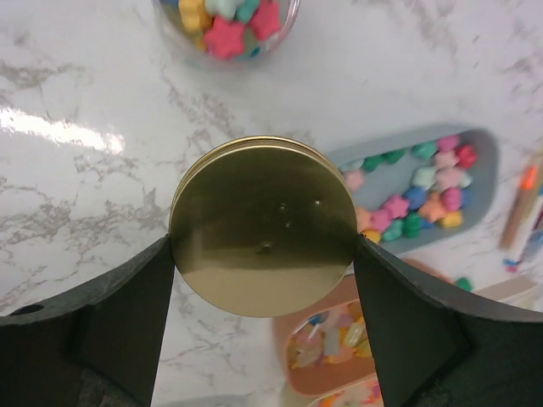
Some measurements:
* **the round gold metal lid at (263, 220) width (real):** 3.1 inches
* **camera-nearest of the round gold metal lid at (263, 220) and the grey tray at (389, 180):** the round gold metal lid
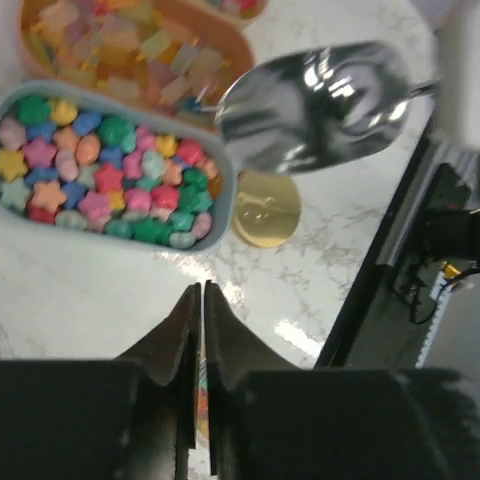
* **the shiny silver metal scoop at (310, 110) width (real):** 2.6 inches
